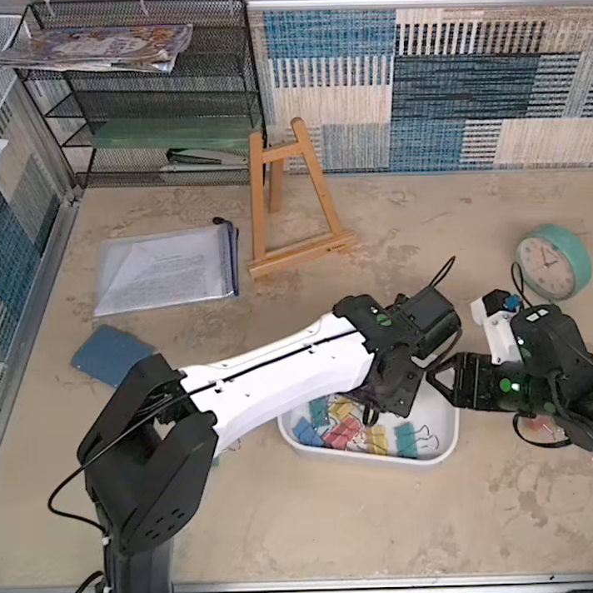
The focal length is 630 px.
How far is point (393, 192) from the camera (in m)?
1.202
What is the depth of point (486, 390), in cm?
75.0
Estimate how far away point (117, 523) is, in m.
0.477
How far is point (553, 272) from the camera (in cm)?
99.2
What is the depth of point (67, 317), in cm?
104.1
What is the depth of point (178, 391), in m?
0.491
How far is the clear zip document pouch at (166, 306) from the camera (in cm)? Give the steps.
Real span ≈ 23.2 cm
Edge pixels: (95, 315), (236, 296)
Apparent span = √((236 - 95)² + (315 - 296)²) = 142 px
Depth = focal length × real span / apparent span = 630 × 23.2 / 142 = 102.9 cm
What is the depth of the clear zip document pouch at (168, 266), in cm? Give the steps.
Real span ≈ 24.7 cm
Edge pixels: (97, 276), (239, 256)
Apparent span = √((239 - 97)² + (276 - 256)²) = 143 px
Depth = focal length × real span / apparent span = 630 × 24.7 / 143 = 108.8 cm
